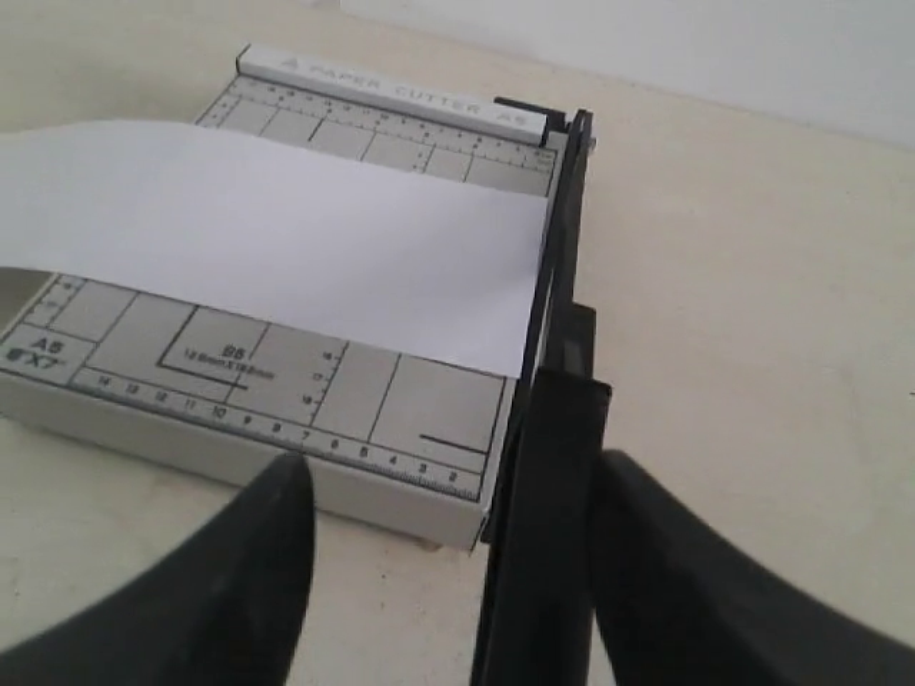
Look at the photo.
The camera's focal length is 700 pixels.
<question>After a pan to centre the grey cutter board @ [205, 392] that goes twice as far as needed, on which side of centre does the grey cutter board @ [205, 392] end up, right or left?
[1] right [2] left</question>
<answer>1</answer>
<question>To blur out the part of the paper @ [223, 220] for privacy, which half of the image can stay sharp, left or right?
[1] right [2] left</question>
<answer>1</answer>
